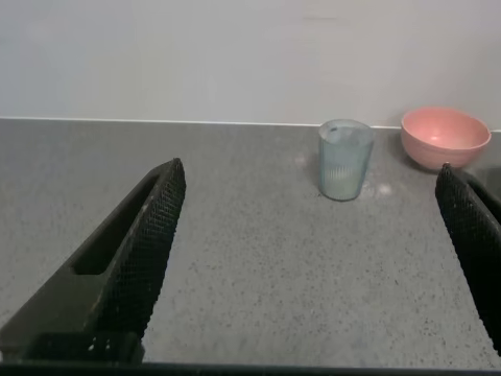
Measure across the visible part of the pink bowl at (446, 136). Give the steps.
Physical size: about 14.3 cm
Opposite edges: (401, 138), (490, 138)
Size in the image = 490 - 401 = 89 px
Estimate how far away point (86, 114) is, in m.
0.783
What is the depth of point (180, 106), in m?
0.750
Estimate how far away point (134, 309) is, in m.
0.081
